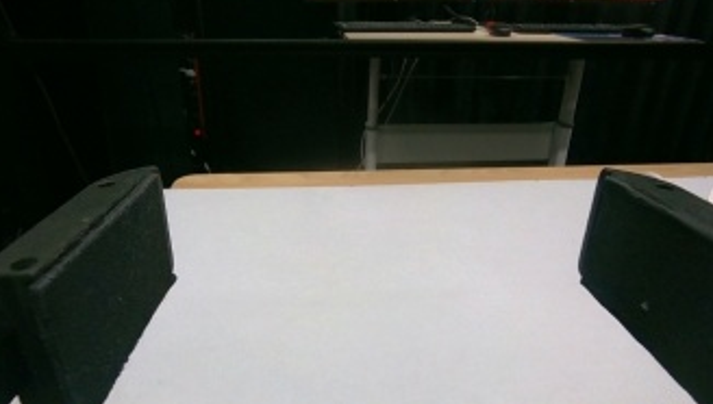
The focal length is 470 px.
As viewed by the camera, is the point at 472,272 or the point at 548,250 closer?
the point at 472,272

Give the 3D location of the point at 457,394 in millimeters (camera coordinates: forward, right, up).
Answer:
(241, 52, -99)

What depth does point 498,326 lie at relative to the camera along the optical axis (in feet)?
0.962

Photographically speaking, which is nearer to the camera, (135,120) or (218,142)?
(135,120)

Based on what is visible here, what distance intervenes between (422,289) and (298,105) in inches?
76.11

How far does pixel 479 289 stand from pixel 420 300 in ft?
0.149

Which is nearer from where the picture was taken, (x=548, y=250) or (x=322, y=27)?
(x=548, y=250)

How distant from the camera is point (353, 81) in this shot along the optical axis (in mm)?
2119

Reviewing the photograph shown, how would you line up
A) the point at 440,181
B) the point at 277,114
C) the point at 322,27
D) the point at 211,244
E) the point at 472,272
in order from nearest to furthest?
the point at 472,272 < the point at 211,244 < the point at 440,181 < the point at 322,27 < the point at 277,114

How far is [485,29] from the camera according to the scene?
1582 millimetres

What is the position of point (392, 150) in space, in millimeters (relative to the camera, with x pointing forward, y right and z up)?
(2138, 160, 229)

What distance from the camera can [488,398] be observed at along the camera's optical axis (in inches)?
9.43

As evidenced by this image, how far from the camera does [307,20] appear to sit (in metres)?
1.956

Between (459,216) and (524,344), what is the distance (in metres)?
0.180

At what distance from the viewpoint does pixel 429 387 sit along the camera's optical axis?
245mm

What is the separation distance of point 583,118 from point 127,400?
8.241 feet

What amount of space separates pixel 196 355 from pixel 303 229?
171 mm

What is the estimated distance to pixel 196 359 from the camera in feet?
0.849

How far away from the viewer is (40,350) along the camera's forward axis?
6.3 cm

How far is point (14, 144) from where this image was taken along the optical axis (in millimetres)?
1123

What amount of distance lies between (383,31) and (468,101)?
2.833ft

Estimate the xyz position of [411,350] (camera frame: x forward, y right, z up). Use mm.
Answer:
(271, 32, -86)

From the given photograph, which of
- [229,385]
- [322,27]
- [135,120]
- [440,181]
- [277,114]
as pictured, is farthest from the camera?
[277,114]
